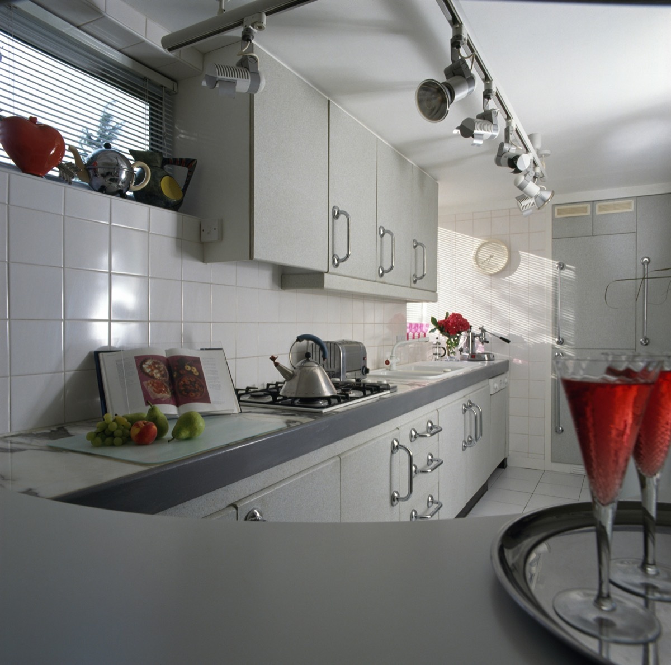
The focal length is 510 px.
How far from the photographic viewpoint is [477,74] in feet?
7.20

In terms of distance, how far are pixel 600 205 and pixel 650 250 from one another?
0.52 metres

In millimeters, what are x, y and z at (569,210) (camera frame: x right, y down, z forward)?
(1968, -1025, 4289)

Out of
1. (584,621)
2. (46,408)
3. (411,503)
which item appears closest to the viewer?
(584,621)

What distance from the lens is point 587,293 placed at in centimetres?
423

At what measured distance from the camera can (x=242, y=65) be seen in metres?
1.60

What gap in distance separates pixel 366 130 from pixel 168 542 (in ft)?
8.49

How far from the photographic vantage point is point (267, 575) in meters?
0.46

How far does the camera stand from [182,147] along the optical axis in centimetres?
215

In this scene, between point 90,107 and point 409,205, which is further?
point 409,205

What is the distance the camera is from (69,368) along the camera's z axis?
5.21 ft

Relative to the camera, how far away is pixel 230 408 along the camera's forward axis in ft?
5.72

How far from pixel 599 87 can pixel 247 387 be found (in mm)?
2103

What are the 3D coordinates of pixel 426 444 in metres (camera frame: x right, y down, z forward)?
(0.45, 0.56, 2.53)

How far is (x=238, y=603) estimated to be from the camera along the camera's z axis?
0.41m

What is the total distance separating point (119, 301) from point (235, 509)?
33.5 inches

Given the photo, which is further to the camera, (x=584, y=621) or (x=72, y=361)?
(x=72, y=361)

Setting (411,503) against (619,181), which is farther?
(619,181)

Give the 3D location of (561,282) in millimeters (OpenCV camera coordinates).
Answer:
(1910, -421, 4316)

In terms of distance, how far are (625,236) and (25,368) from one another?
4252 millimetres

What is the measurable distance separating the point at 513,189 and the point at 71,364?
3598mm

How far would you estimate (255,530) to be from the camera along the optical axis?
1.91 ft

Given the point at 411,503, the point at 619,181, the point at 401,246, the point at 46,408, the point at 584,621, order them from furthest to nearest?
the point at 619,181 > the point at 401,246 > the point at 411,503 > the point at 46,408 > the point at 584,621
